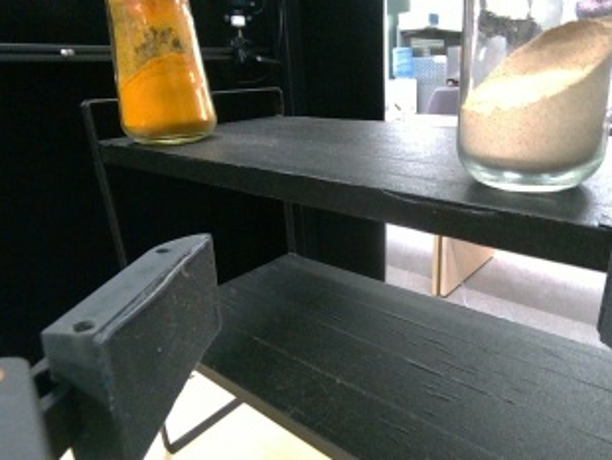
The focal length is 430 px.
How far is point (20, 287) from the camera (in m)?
0.94
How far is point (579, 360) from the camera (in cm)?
28.5
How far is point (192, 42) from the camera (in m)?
0.27
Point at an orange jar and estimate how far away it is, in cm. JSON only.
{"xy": [160, 68], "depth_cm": 25.4}
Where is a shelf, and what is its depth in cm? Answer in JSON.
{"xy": [393, 168], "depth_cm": 19.0}
